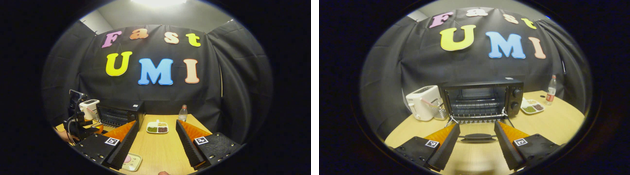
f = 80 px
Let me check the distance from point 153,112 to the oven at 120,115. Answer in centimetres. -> 34.0 cm
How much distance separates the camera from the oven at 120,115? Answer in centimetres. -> 55.6 cm
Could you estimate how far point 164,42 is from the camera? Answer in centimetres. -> 72.6 cm
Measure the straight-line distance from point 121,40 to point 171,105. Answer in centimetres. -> 106.7 cm
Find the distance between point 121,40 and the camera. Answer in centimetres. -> 72.5 cm
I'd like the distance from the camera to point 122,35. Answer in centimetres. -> 72.1 cm
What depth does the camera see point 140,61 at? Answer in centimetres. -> 73.4 cm
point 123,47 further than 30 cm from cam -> Yes
